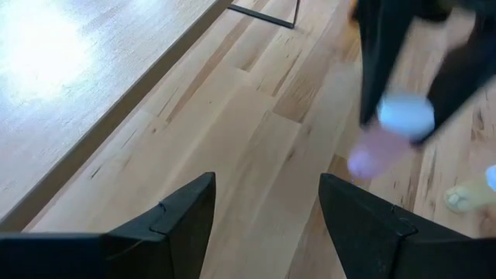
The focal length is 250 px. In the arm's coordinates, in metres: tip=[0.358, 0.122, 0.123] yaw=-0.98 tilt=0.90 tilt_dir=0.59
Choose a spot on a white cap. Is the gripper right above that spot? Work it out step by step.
White cap: pixel (405, 109)
Spot straight below the gripper: (262, 243)
Offset right in the image ~ 0.076 m
Offset up in the image ~ 0.047 m
Image right, in the arm's axes = (cos(yaw), sin(yaw)) = (cos(-0.98), sin(-0.98)) = (0.557, -0.830)
Image up, in the arm's axes = (-sin(yaw), cos(yaw)) = (0.830, 0.557)
Move = offset right * image right + offset up * image up = 0.076 * (0.557, -0.830) + 0.047 * (0.830, 0.557) = (0.081, -0.037) m
Target = tip + move = (0.358, 0.122) + (0.081, -0.037) = (0.439, 0.085) m
Length of the move = sqrt(0.081**2 + (-0.037)**2) = 0.089 m
Lined up (within 0.02 m)? 0.089 >= 0.02, so no
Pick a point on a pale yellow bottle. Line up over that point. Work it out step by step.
Pale yellow bottle: pixel (470, 194)
Spot straight below the gripper: (262, 243)
Offset right in the image ~ 0.197 m
Offset up in the image ~ 0.040 m
Image right, in the arm's axes = (cos(yaw), sin(yaw)) = (cos(-0.98), sin(-0.98)) = (0.557, -0.830)
Image up, in the arm's axes = (-sin(yaw), cos(yaw)) = (0.830, 0.557)
Move = offset right * image right + offset up * image up = 0.197 * (0.557, -0.830) + 0.040 * (0.830, 0.557) = (0.143, -0.141) m
Target = tip + move = (0.358, 0.122) + (0.143, -0.141) = (0.501, -0.019) m
Length of the move = sqrt(0.143**2 + (-0.141)**2) = 0.201 m
Lined up before moving (within 0.02 m)? 0.201 >= 0.02, so no
